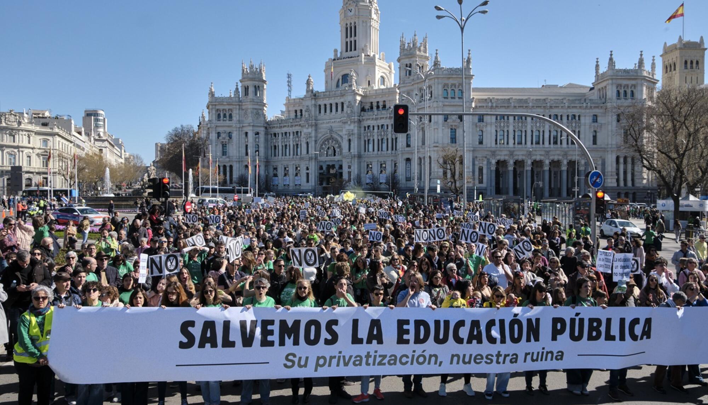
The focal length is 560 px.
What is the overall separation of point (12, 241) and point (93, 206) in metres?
46.2

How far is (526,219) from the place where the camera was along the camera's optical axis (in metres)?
33.2

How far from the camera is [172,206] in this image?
30.6 m

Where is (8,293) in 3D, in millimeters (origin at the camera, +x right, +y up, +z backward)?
(-5042, -1322, -8133)

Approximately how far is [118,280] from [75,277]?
1.84m

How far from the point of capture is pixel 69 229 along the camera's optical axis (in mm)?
15219

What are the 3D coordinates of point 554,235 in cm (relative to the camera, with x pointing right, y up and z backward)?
(637, -103, -1770)

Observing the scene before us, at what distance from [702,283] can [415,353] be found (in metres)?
5.25

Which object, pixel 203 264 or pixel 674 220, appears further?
pixel 674 220

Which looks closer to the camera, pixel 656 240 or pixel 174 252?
pixel 174 252

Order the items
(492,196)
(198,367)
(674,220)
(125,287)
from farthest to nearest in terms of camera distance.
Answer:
(492,196), (674,220), (125,287), (198,367)

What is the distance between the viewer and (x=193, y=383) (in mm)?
8148

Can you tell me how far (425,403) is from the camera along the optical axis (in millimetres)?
7258

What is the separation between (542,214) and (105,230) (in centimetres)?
3478

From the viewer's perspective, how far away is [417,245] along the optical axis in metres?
11.4

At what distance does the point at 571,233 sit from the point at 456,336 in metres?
11.7

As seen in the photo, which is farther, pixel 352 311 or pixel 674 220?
pixel 674 220

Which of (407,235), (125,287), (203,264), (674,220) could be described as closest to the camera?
(125,287)

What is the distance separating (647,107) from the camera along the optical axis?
4591 cm

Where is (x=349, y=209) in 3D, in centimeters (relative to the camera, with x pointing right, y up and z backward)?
(-30, -43, -3553)

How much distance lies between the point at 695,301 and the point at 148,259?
9.18 meters

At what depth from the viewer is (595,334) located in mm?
7320

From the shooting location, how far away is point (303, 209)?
29625 millimetres
